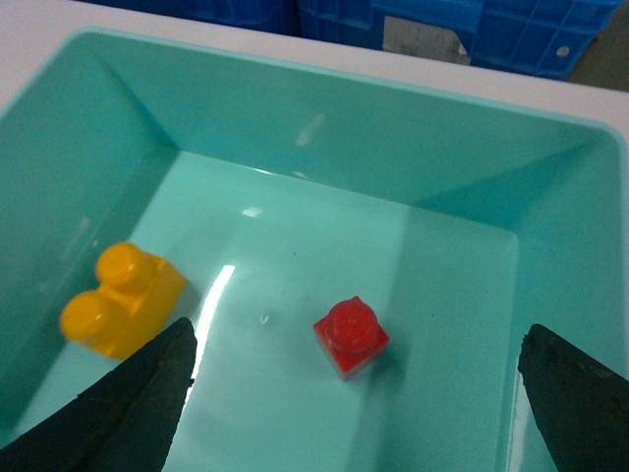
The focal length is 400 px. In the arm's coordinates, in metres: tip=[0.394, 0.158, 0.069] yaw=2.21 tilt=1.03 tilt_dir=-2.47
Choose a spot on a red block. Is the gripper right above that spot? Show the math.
Red block: at (350, 333)
Going straight down, the gripper lands at: (350, 405)
Error right in the picture ≈ 0.000 m
Error up in the picture ≈ 0.026 m
Picture right, in the arm's axes = (cos(yaw), sin(yaw)) = (cos(2.21), sin(2.21)) = (-0.597, 0.803)
Picture up, in the arm's axes = (-sin(yaw), cos(yaw)) = (-0.803, -0.597)
Move = error right × picture right + error up × picture up = 0.000 × (-0.597, 0.803) + 0.026 × (-0.803, -0.597) = (-0.021, -0.016) m
Goal = tip + move = (0.394, 0.158) + (-0.021, -0.016) = (0.373, 0.142) m
Length of the move = √((-0.021)² + (-0.016)²) = 0.026 m
Lined up (within 0.02 m)? 0.026 ≥ 0.02, so no
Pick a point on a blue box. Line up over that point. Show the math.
Blue box: at (529, 36)
Going straight down, the gripper lands at: (350, 405)
Error right in the picture ≈ 0.175 m
Error up in the picture ≈ 0.324 m
Picture right, in the arm's axes = (cos(yaw), sin(yaw)) = (cos(2.21), sin(2.21)) = (-0.597, 0.803)
Picture up, in the arm's axes = (-sin(yaw), cos(yaw)) = (-0.803, -0.597)
Move = error right × picture right + error up × picture up = 0.175 × (-0.597, 0.803) + 0.324 × (-0.803, -0.597) = (-0.365, -0.053) m
Goal = tip + move = (0.394, 0.158) + (-0.365, -0.053) = (0.029, 0.105) m
Length of the move = √((-0.365)² + (-0.053)²) = 0.369 m
Lined up to begin with (within 0.02 m)? 0.369 ≥ 0.02, so no
